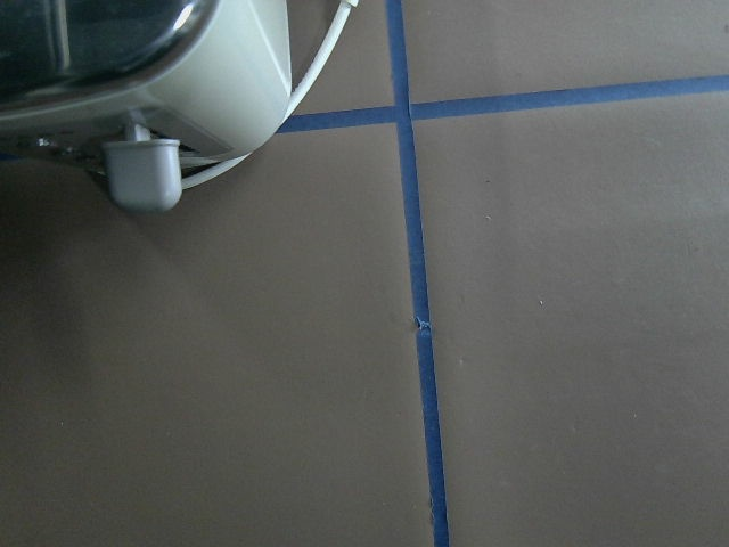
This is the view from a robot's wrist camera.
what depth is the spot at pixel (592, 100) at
33.1 cm.
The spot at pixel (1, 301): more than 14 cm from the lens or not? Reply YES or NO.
YES.
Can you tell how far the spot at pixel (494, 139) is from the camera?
33.2 cm.
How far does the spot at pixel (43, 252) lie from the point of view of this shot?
33.3 cm.
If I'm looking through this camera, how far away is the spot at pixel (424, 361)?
34.4 cm.
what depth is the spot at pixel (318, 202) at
33.3 cm.
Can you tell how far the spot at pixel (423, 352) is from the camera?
34.3 cm.
